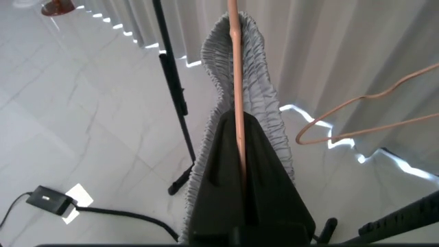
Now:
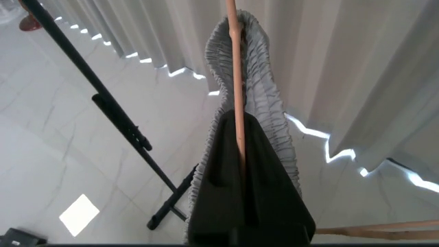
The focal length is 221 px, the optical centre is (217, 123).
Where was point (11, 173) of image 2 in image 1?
[37, 140]
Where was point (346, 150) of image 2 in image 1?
[346, 139]
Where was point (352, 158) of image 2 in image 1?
[352, 146]
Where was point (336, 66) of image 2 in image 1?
[345, 60]
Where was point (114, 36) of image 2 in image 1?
[138, 26]
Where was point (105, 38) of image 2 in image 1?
[128, 28]
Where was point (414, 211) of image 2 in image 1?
[402, 192]
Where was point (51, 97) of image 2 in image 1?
[74, 76]
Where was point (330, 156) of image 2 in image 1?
[332, 143]
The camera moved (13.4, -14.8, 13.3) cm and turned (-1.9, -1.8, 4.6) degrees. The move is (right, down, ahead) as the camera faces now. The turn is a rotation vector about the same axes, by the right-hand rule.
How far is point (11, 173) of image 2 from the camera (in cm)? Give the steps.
Same point in image 1: (37, 140)
Lens distortion: too large to triangulate
Depth by eye: about 127.9 cm
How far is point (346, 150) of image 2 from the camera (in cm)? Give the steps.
Same point in image 1: (346, 139)
Lens distortion: small
Without the rotation = (346, 139) rotated by (1.9, 1.8, -4.6) degrees = (356, 121)
Shift in y = 121 - 150 = -29 px
Pixels from centre = 121 - 123 = -2 px
Depth = (focal length * move down - pixels from centre * move ahead) / shift = (221 * (-14.8) - (-2) * 13.3) / (-29) = (-3270.8 - (-26.6)) / (-29) = -3244.2 / (-29) = 111.9 cm
